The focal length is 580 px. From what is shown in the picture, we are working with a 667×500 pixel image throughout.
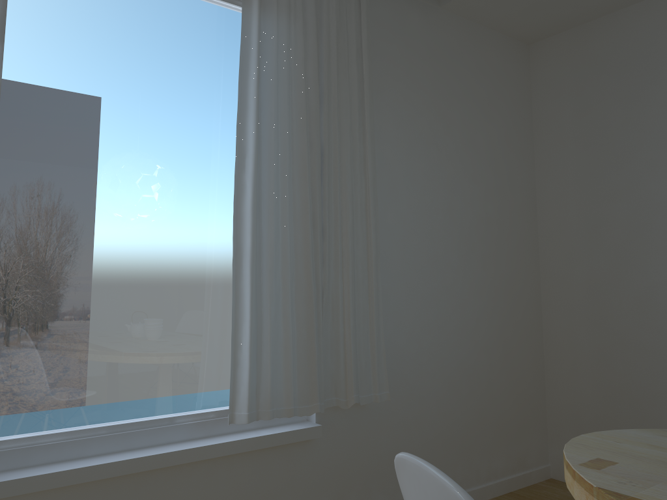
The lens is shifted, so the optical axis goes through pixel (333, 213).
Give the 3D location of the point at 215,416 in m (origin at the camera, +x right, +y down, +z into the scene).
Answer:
(-0.47, 0.81, 2.31)

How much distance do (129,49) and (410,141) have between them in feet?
4.73

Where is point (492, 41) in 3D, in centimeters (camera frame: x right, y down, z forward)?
(98, -106, 354)

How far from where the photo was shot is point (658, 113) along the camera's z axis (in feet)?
10.1

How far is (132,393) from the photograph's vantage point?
214 cm

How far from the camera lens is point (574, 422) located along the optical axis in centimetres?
333

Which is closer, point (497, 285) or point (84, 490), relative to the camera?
point (84, 490)

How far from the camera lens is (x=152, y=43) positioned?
91.5 inches

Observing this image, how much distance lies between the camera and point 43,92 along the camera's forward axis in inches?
81.2

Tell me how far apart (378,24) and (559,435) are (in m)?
2.58

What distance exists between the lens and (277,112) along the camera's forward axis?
95.7 inches

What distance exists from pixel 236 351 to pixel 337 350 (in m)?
0.46

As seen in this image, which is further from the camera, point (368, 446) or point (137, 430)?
point (368, 446)

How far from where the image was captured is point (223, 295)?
2.40 meters

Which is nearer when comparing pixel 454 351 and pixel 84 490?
pixel 84 490

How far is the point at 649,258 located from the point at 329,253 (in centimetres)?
178

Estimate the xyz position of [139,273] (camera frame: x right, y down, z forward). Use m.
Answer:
(-0.74, 0.23, 2.20)

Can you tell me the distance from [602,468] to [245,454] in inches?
56.3

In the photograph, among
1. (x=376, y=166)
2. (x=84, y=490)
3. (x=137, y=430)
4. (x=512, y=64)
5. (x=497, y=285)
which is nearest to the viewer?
(x=84, y=490)

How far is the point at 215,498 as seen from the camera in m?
2.19

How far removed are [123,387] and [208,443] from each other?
380 mm

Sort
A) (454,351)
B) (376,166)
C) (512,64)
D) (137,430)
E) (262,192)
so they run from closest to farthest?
(137,430)
(262,192)
(376,166)
(454,351)
(512,64)

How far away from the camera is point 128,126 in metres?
2.23
